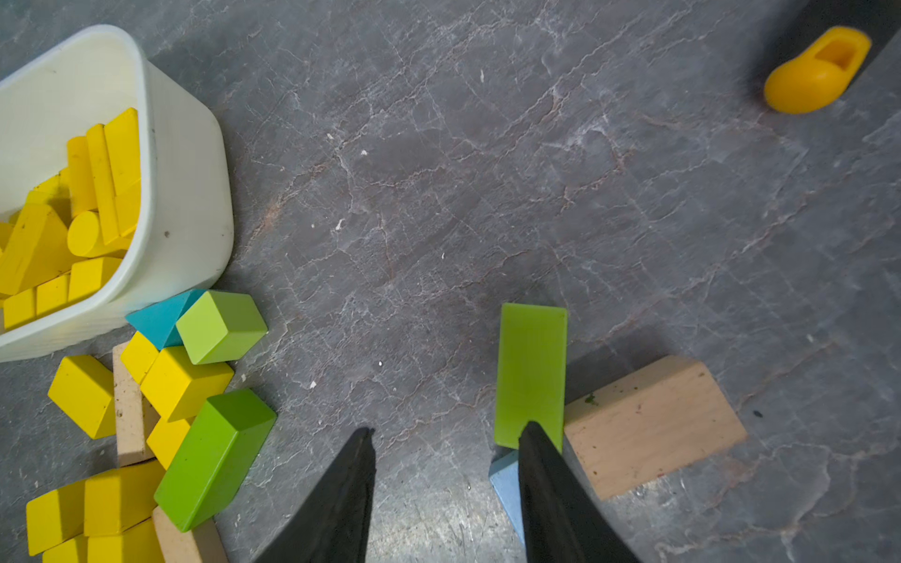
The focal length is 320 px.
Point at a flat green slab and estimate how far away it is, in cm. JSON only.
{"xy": [531, 371], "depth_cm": 13.9}
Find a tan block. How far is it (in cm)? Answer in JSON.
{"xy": [648, 423], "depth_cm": 12.6}
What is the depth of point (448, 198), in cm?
19.1
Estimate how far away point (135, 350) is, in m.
0.202
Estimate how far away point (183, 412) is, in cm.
19.1
